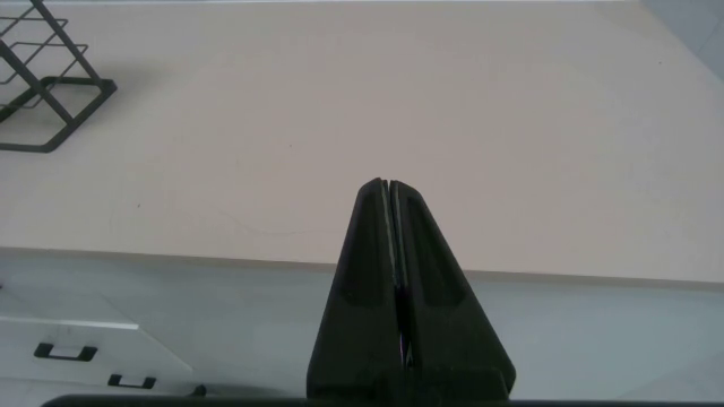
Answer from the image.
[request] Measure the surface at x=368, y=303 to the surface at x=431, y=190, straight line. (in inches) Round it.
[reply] That's roughly 12 inches.
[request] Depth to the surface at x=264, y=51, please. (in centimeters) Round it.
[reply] I'd estimate 58 centimeters.
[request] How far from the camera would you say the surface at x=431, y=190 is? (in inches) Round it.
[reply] Roughly 15 inches from the viewpoint.
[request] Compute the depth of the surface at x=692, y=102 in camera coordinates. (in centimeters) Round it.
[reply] It's roughly 46 centimeters from the lens.
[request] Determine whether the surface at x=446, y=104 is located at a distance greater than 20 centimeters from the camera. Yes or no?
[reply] Yes
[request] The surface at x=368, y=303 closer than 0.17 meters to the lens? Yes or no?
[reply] Yes
